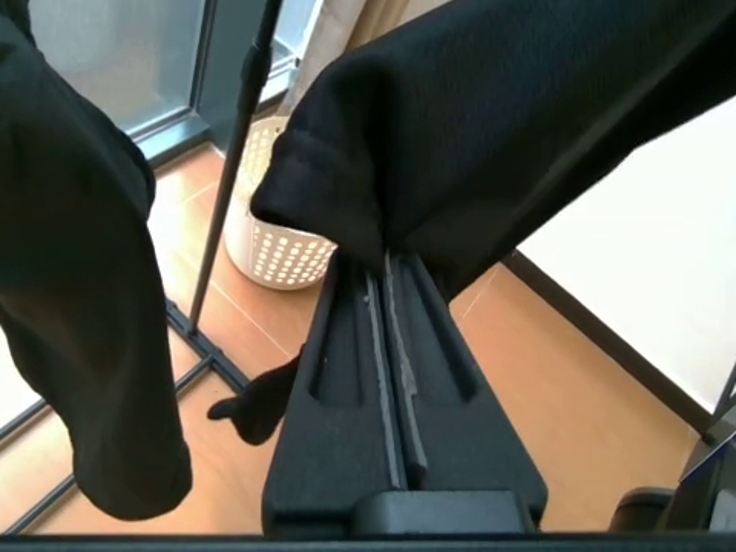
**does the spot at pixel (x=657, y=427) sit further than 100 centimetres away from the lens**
Yes.

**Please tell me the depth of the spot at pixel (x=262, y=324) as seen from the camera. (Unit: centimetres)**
Maybe 129.5 centimetres.

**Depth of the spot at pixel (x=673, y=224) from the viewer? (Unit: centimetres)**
140.4 centimetres or so.

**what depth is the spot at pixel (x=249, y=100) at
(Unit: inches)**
23.7 inches.

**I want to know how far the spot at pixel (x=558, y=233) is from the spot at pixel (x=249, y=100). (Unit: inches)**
About 49.6 inches.

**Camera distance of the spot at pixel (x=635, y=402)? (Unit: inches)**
Maybe 65.8 inches.

